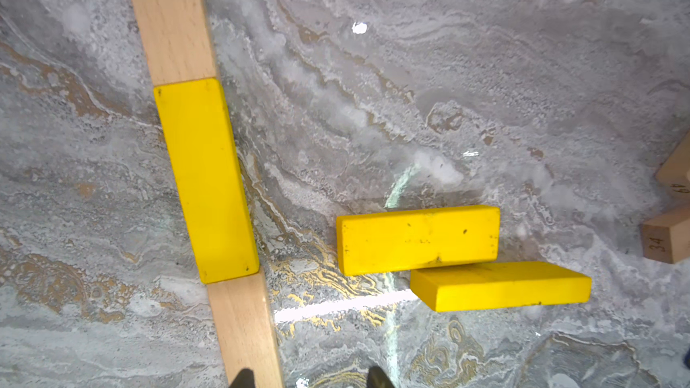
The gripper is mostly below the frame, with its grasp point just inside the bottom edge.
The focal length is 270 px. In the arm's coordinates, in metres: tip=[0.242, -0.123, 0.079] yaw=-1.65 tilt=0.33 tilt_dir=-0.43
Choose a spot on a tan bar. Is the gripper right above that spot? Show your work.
Tan bar: at (248, 344)
Where the gripper would land: (298, 297)
Error right in the picture ≈ -0.030 m
Error up in the picture ≈ -0.018 m
Picture right, in the arm's axes = (cos(yaw), sin(yaw)) = (cos(-1.65), sin(-1.65)) = (-0.079, -0.997)
Picture up, in the arm's axes = (-sin(yaw), cos(yaw)) = (0.997, -0.079)
Move = error right × picture right + error up × picture up = -0.030 × (-0.079, -0.997) + (-0.018) × (0.997, -0.079) = (-0.016, 0.031) m
Goal = tip + move = (0.242, -0.123) + (-0.016, 0.031) = (0.226, -0.092) m
Length of the move = √((-0.016)² + 0.031²) = 0.035 m
Lined up (within 0.02 m)? 0.035 ≥ 0.02, so no
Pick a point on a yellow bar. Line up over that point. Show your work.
Yellow bar: at (207, 180)
Where the gripper would land: (298, 297)
Error right in the picture ≈ -0.045 m
Error up in the picture ≈ 0.065 m
Picture right, in the arm's axes = (cos(yaw), sin(yaw)) = (cos(-1.65), sin(-1.65)) = (-0.079, -0.997)
Picture up, in the arm's axes = (-sin(yaw), cos(yaw)) = (0.997, -0.079)
Move = error right × picture right + error up × picture up = -0.045 × (-0.079, -0.997) + 0.065 × (0.997, -0.079) = (0.068, 0.040) m
Goal = tip + move = (0.242, -0.123) + (0.068, 0.040) = (0.310, -0.083) m
Length of the move = √(0.068² + 0.040²) = 0.079 m
Lined up before the move (within 0.02 m)? 0.079 ≥ 0.02, so no
